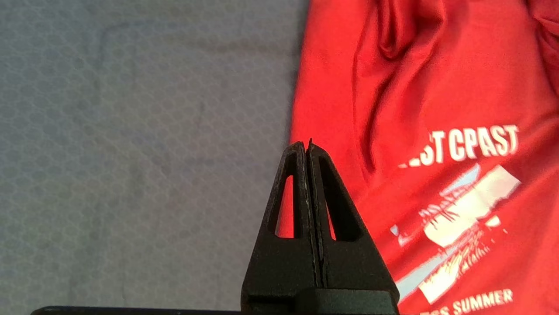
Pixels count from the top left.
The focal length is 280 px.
The estimated depth of point 112,204 from the camera is 17.0cm.
Point 299,108 has a depth from the camera of 19.4cm.
In camera coordinates, point 136,302 has a depth of 18.3cm.
From point 91,194 to point 136,302 it is 7.6cm.
The vector from point 299,108 to point 131,228 has a length of 13.2cm.
Measured from the camera, point 131,228 is 17.4cm away.
